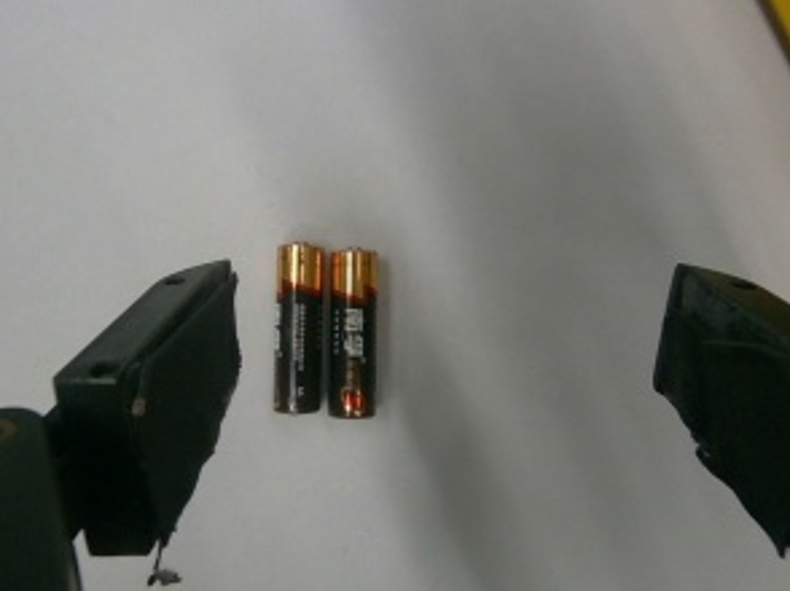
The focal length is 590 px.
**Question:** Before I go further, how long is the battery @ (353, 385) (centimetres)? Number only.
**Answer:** 4.9

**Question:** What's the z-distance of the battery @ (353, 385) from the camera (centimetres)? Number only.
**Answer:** 16.9

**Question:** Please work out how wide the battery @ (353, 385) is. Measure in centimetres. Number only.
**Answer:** 1.3

